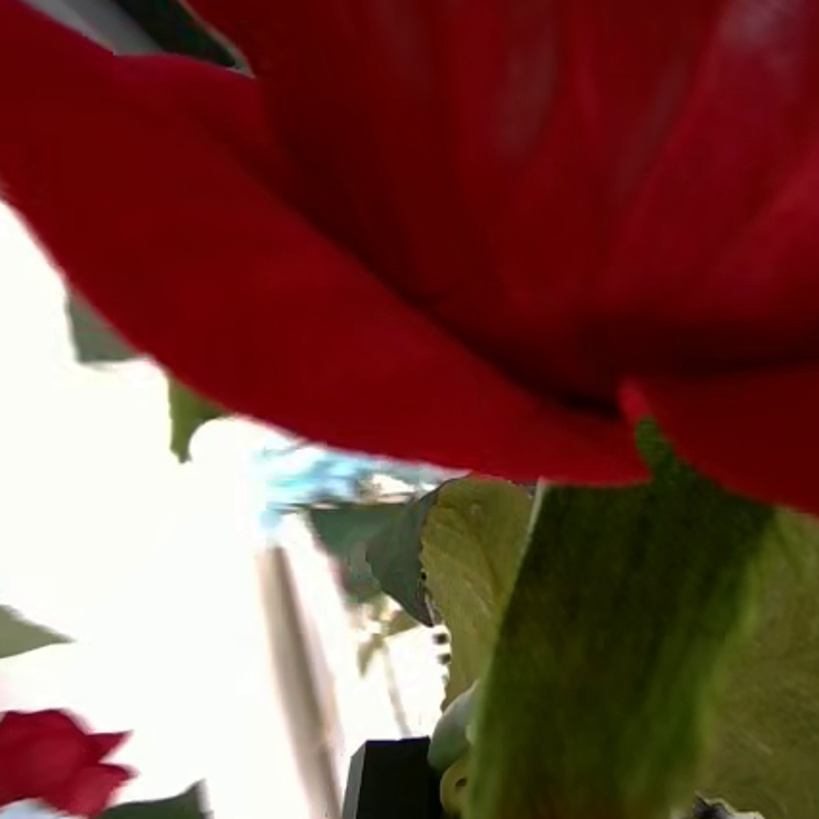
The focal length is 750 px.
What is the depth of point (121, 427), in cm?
58.7
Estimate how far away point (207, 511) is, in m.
0.665
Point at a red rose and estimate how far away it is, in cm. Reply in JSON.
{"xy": [58, 760], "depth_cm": 35.5}
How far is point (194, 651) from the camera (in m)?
0.581
